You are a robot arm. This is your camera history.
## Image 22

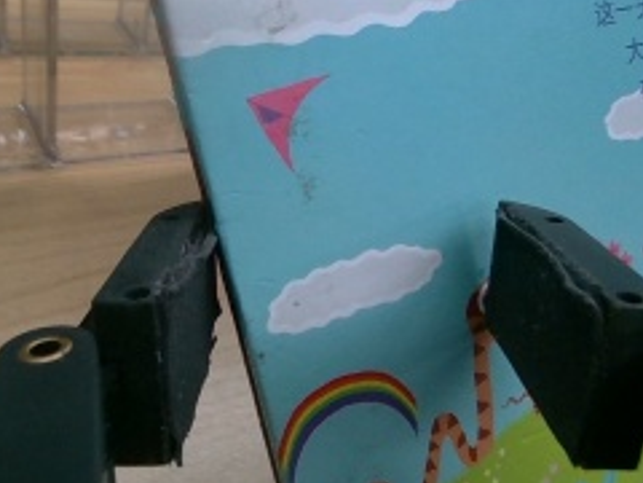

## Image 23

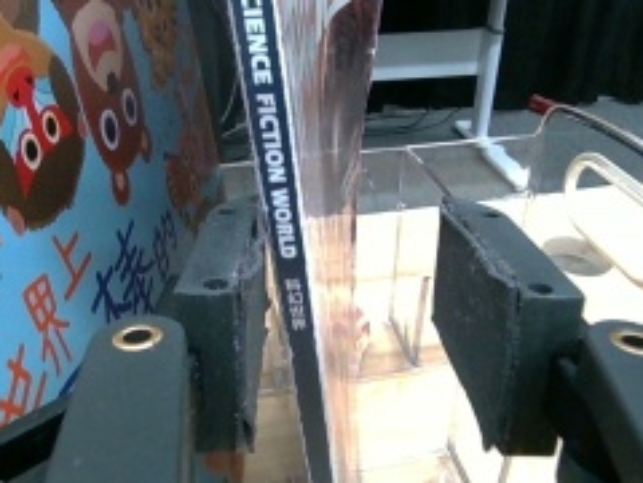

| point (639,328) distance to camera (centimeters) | 7 |
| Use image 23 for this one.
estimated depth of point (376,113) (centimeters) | 219 |
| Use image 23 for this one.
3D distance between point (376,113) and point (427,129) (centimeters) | 22 |
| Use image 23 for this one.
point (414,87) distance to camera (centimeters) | 216 |
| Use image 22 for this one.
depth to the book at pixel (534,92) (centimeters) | 10 |
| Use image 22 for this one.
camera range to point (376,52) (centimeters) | 9 |
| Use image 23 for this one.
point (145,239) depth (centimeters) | 18 |
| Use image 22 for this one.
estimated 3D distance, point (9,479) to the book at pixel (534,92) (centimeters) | 10 |
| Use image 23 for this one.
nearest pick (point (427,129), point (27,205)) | point (27,205) |
